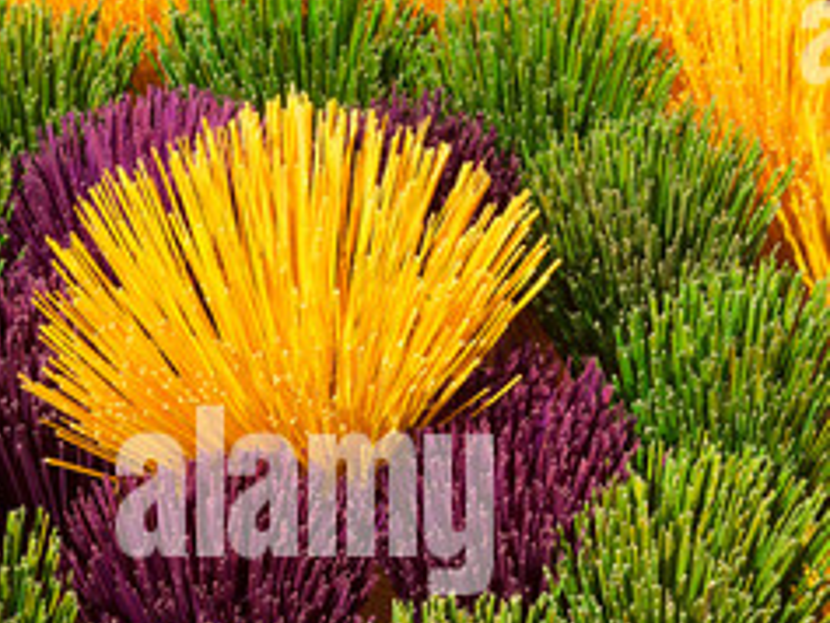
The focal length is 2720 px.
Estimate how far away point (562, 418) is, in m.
1.906
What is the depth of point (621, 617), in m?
1.775
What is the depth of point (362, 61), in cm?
215.8
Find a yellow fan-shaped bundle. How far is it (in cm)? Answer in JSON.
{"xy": [278, 288], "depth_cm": 186.9}
